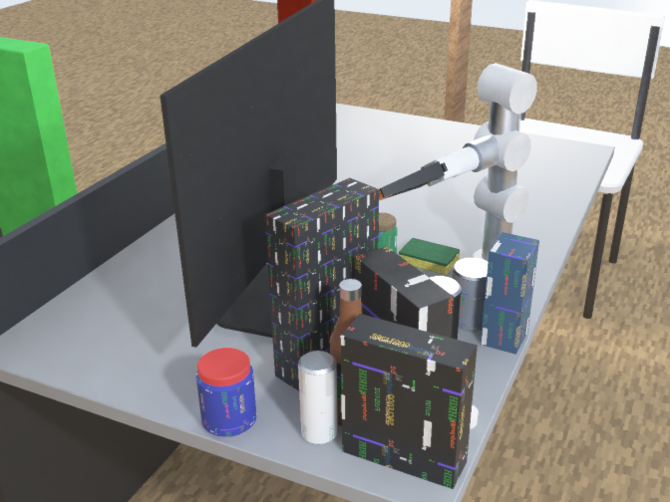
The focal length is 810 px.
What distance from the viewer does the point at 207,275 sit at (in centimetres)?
117.9

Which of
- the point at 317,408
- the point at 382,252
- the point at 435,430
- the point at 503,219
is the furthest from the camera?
the point at 503,219

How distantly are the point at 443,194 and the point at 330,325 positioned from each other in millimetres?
716

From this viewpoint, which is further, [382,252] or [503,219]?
[503,219]

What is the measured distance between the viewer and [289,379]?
127.2 centimetres

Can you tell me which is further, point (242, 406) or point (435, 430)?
point (242, 406)

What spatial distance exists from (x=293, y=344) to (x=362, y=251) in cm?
17.7

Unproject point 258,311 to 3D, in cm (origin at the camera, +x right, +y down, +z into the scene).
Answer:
(-13.6, 10.8, 144.6)

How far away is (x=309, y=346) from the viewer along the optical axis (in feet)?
4.05

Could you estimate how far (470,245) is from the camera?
1.66 meters

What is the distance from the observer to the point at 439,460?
1068mm

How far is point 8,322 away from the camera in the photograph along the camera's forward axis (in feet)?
4.67

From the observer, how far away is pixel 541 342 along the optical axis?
2.38 meters

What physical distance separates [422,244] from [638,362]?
1.02 m

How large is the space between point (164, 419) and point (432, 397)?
1.412ft

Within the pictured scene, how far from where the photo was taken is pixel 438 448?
1.06 meters

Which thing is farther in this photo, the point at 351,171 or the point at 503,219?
the point at 351,171

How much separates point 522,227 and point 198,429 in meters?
0.87

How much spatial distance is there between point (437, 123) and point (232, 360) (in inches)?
51.56

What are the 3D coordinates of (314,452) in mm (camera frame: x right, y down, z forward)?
(-29, 287, 1149)

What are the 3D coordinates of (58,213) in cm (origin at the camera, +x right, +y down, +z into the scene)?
(-49.9, -6.8, 147.8)

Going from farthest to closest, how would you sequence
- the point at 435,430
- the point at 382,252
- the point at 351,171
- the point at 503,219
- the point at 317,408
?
the point at 351,171 → the point at 503,219 → the point at 382,252 → the point at 317,408 → the point at 435,430

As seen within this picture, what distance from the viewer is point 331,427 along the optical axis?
115.1 cm
